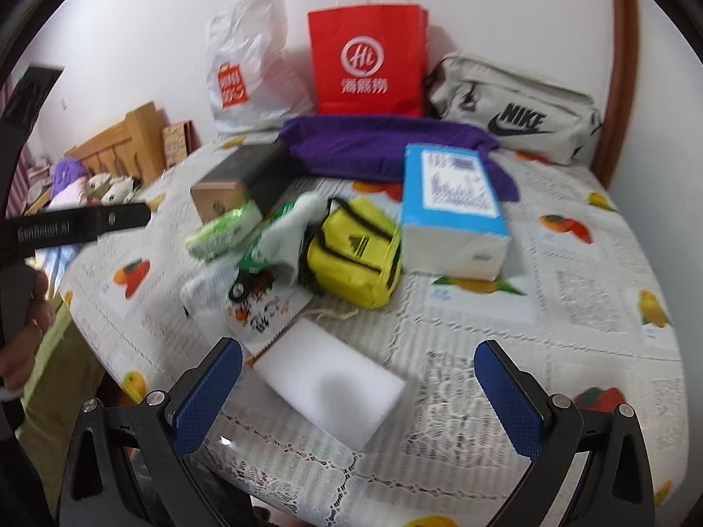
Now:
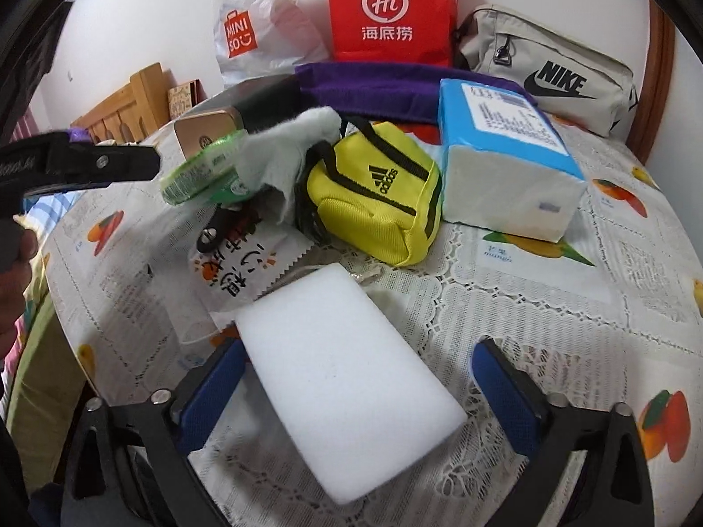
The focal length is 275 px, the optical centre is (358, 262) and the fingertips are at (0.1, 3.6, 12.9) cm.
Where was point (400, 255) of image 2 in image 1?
[370, 302]
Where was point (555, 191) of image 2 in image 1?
[485, 246]
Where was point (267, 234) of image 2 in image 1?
[281, 289]
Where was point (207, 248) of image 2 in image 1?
[238, 299]
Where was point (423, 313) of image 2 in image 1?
[387, 339]
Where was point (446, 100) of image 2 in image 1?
[407, 172]
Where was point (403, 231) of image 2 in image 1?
[371, 287]
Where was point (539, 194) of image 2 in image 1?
[473, 249]
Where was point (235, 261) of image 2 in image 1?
[260, 308]
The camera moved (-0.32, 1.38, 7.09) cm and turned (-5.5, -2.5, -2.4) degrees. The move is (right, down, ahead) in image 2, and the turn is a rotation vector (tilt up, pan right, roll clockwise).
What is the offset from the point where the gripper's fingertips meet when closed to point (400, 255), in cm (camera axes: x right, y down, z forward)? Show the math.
In image 1: (370, 302)
Lens distortion: small
Corrected for the turn = (370, 302) rotated by (5.5, 2.5, 2.4) degrees = (381, 276)
Disparity in y = 276 - 255 = 21 px
Pixels from centre = 276 - 262 = 14 px
Depth = (focal length × move down - pixels from centre × move ahead) / disparity = (275 × 1.38 - 14 × 7.09) / 21 = (379.5 - 99.26) / 21 = 280.24 / 21 = 13.3 cm
Right of the camera = (x - centre x) × depth / focal length = (400 - 358) × 13.3 / 275 = 2.0 cm
Down from the camera = (y - centre y) × depth / focal length = (255 - 262) × 13.3 / 275 = -0.3 cm
From the fingertips = (right, down, depth) - fingertips = (2.0, -0.3, 13.3) - (0.1, 3.6, 12.9) = (1.9, -3.9, 0.4) cm
Between the fingers? no
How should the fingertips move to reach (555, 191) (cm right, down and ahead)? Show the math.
In image 1: (485, 246)
Lens distortion: too large to triangulate
Estimated depth ≈ 12.4 cm
Right of the camera ≈ 11.2 cm
Down from the camera ≈ -4.0 cm
From the fingertips = (right, down, depth) - fingertips = (11.2, -4.0, 12.4) - (0.1, 3.6, 12.9) = (11.1, -7.6, -0.5) cm
Between the fingers? no
